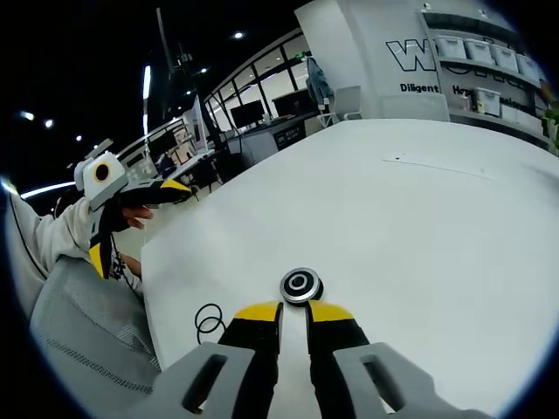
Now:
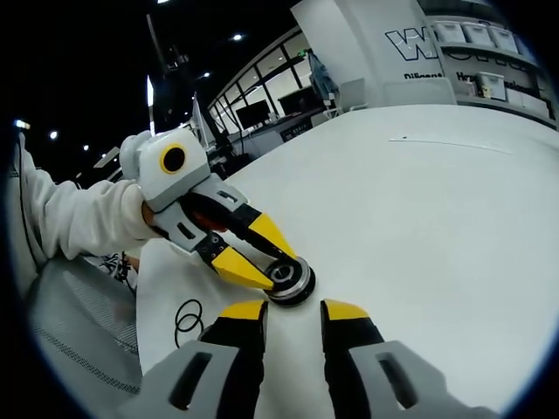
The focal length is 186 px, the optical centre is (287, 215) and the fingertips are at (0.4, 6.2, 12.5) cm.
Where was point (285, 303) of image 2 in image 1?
[299, 305]
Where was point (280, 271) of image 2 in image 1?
[296, 280]
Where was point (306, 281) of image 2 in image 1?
[316, 289]
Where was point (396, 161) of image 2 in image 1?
[388, 184]
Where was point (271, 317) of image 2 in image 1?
[286, 318]
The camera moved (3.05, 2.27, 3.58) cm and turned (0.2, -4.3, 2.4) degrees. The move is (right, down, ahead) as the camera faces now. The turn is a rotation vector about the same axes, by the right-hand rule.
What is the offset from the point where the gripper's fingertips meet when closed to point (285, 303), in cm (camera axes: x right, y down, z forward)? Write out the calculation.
In image 1: (299, 305)
Lens distortion: too large to triangulate
Depth ~ 13.1 cm
Right of the camera ~ -0.2 cm
Down from the camera ~ 6.8 cm
Offset = (right, down, depth) - fingertips = (-0.2, 6.8, 13.1) - (0.4, 6.2, 12.5) = (-0.6, 0.6, 0.6) cm
Would the fingertips close on that exact spot? maybe
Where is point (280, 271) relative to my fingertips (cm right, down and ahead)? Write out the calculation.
In image 1: (296, 280)
Lens distortion: small
Corrected for the turn = (296, 280) rotated by (-0.2, 4.3, -2.4) degrees = (313, 280)
Shift in x = 313 - 280 = 33 px
Pixels from centre = 313 - 287 = 26 px
Depth = (focal length * move right - pixels from centre * move ahead) / shift = (186 * 3.05 - 26 * 3.58) / 33 = (567.3 - 93.08) / 33 = 474.22 / 33 = 14.4 cm
Right of the camera ~ -0.6 cm
Down from the camera ~ 4.6 cm
Offset = (right, down, depth) - fingertips = (-0.6, 4.6, 14.4) - (0.4, 6.2, 12.5) = (-1.0, -1.6, 1.9) cm
Would the fingertips close on that exact spot? no
